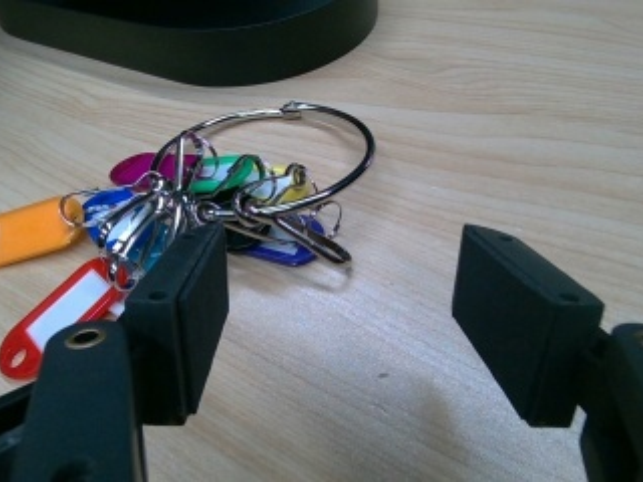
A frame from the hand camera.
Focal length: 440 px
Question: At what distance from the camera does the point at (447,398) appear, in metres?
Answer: Maybe 0.120 metres.

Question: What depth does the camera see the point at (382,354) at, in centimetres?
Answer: It's 12.9 centimetres away.

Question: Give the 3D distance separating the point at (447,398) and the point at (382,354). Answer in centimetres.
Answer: Straight line: 2.1 centimetres.

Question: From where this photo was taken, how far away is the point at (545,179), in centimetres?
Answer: About 16.8 centimetres.

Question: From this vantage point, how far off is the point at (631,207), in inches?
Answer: Looks like 6.2 inches.

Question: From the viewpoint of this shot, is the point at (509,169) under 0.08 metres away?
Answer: no

